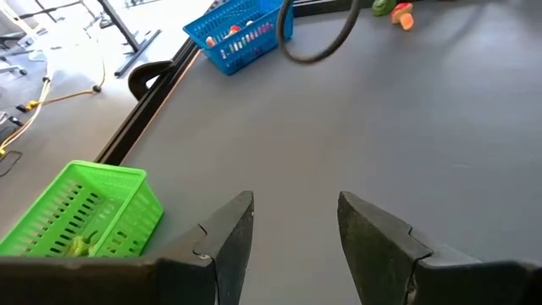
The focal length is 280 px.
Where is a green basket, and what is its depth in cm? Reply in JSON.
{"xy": [85, 210], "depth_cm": 30.0}
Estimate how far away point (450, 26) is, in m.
0.34
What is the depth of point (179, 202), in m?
0.29
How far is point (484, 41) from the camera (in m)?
0.31
